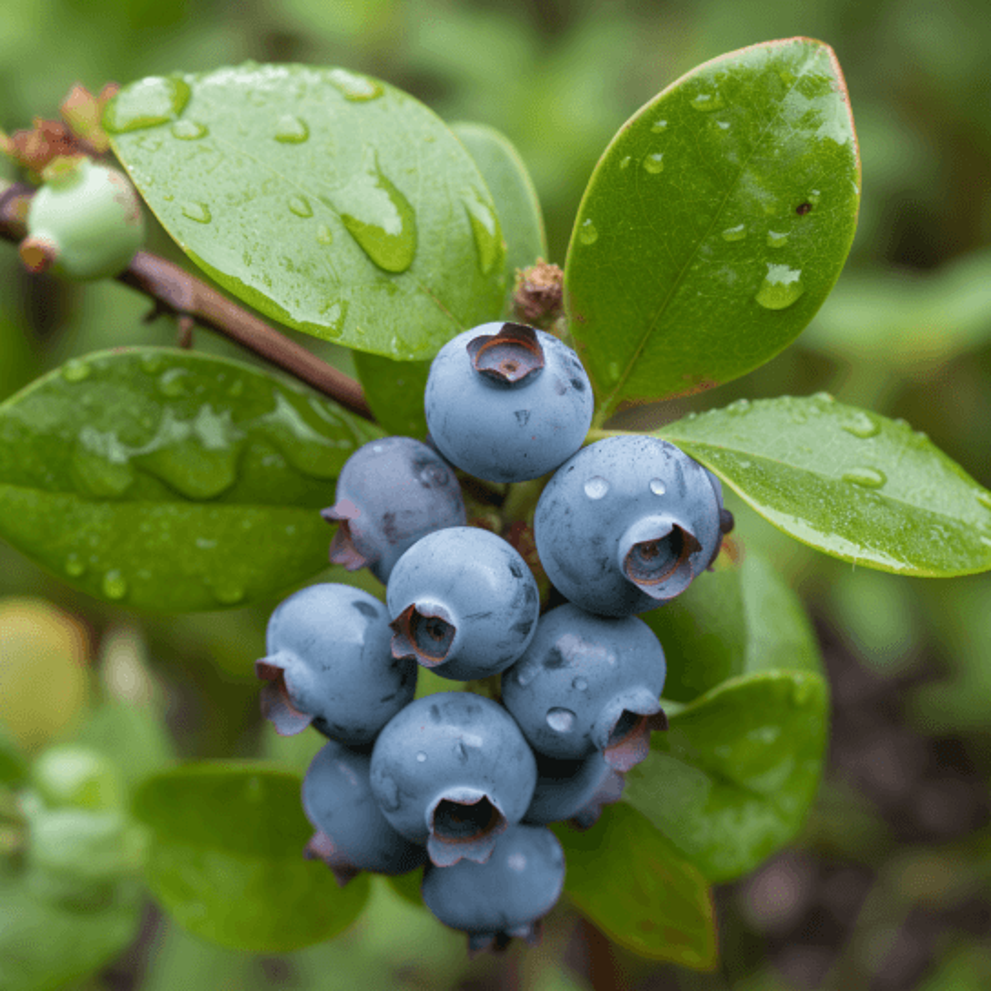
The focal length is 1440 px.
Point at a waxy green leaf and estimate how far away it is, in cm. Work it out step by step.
Location: (319, 199)
Opposite edges: (115, 101), (501, 294)
Apparent size = √((501 − 115)² + (294 − 101)²) = 432 px
Actual size ≈ 3.4 cm
Depth = focal length × actual size ÷ apparent size = 1440 × 3.4 ÷ 432 = 11.3 cm
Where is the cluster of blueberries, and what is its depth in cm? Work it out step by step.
Location: (485, 629)
Opposite edges: (425, 902), (567, 350)
Apparent size = √((567 − 425)² + (902 − 350)²) = 570 px
Actual size ≈ 4.1 cm
Depth = focal length × actual size ÷ apparent size = 1440 × 4.1 ÷ 570 = 10.4 cm
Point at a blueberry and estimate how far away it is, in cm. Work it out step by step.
Location: (627, 525)
Opposite edges: (547, 572), (707, 476)
Apparent size = √((707 − 547)² + (572 − 476)²) = 187 px
Actual size ≈ 1.3 cm
Depth = focal length × actual size ÷ apparent size = 1440 × 1.3 ÷ 187 = 10.0 cm
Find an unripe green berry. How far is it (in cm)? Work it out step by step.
Location: (84, 223)
Opposite edges: (28, 266), (132, 186)
Apparent size = √((132 − 28)² + (266 − 186)²) = 131 px
Actual size ≈ 1.1 cm
Depth = focal length × actual size ÷ apparent size = 1440 × 1.1 ÷ 131 = 12.1 cm
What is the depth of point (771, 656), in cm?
14.9
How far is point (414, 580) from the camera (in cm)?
10.1
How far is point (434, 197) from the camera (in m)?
0.118
